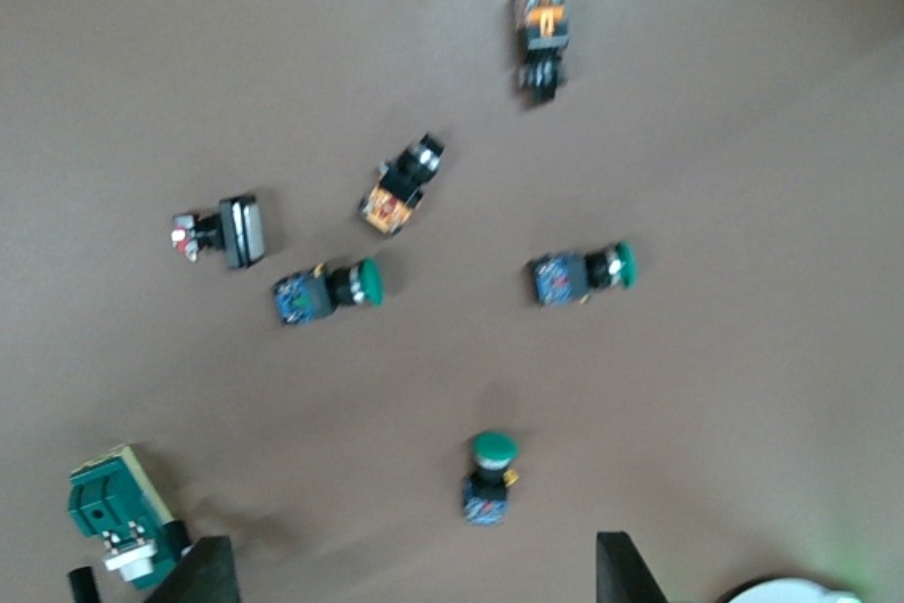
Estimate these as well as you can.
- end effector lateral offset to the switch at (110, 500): 25.8 centimeters left
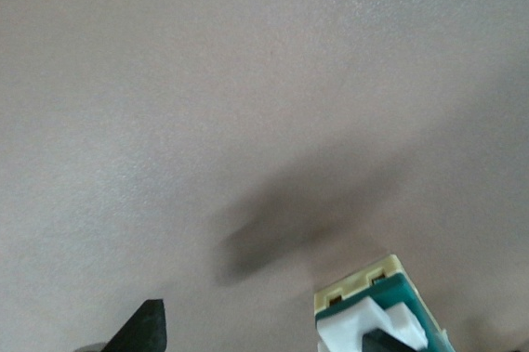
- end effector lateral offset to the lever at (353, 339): 3.3 centimeters right
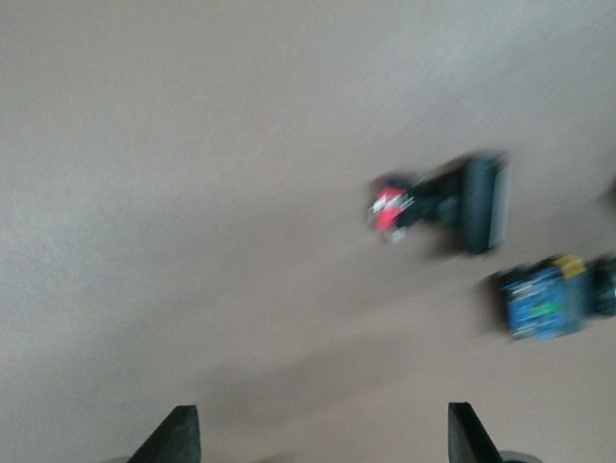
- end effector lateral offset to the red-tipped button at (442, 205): 5.6 centimeters right
